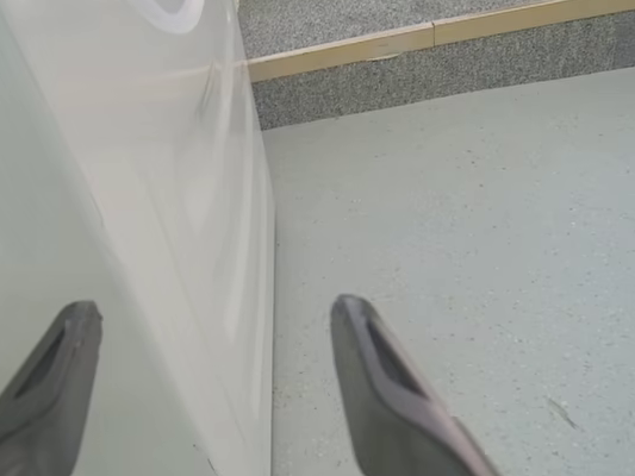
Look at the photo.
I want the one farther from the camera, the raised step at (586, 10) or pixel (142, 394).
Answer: raised step at (586, 10)
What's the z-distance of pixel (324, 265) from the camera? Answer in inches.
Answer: 27.4
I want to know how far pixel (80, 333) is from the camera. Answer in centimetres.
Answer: 9.0
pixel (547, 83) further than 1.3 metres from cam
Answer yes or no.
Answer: No
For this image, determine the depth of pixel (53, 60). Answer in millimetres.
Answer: 169
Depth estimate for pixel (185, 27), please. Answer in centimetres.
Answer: 34.7
